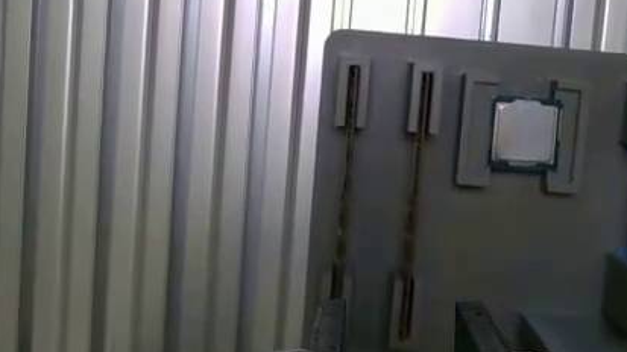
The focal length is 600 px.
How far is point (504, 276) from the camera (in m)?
0.321
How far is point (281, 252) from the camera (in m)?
0.325
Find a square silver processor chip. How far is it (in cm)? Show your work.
Pixel: (526, 125)
Edges: (522, 167), (528, 99)
Apparent size = √((528 - 522)² + (167 - 99)²) = 68 px
True size ≈ 3.5 cm
Distance from the camera = focal length · true size / apparent size = 600 · 3.5 / 68 = 30.9 cm
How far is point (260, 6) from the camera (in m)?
0.316
